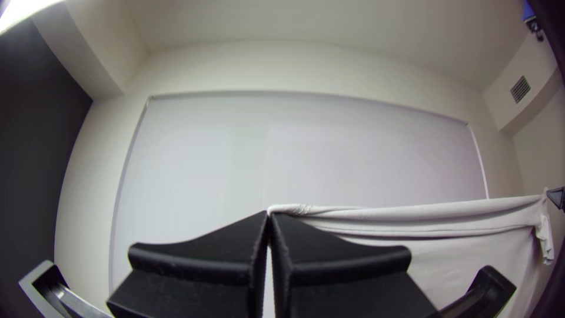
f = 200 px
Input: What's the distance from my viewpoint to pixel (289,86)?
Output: 726 millimetres.
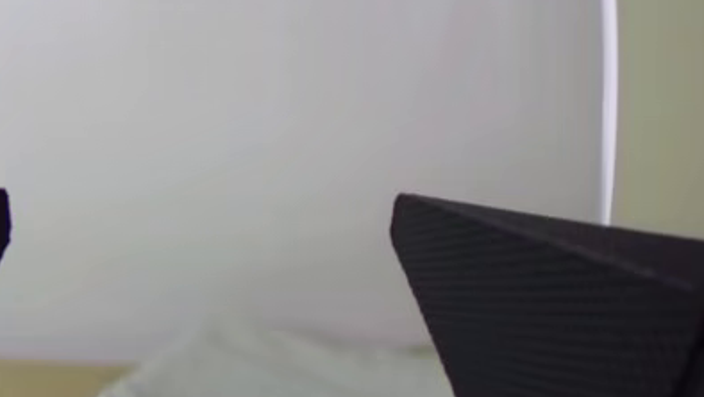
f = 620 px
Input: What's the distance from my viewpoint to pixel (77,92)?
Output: 545 millimetres.
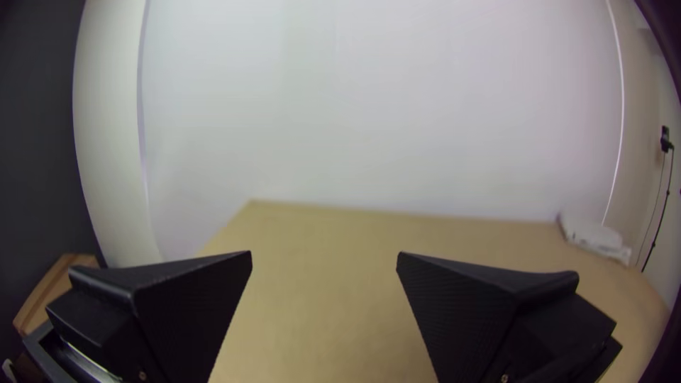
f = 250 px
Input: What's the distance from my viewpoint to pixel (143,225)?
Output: 704 millimetres.
